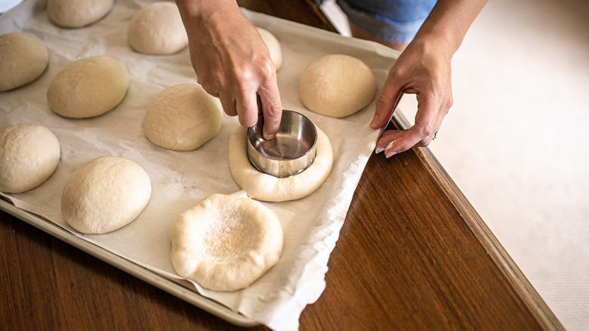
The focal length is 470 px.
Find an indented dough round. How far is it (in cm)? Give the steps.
Position in the image: (225, 241)
Endpoints: (172, 250), (281, 233)
Size in pixels = √((281 − 172)² + (250 − 233)²) = 110 px
Physical size ≈ 10.5 cm
Distance = focal length × physical size / size in pixels = 470 × 10.5 / 110 = 44.9 cm
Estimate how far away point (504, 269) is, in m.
0.433
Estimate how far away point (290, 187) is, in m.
0.486
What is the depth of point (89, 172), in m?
0.478
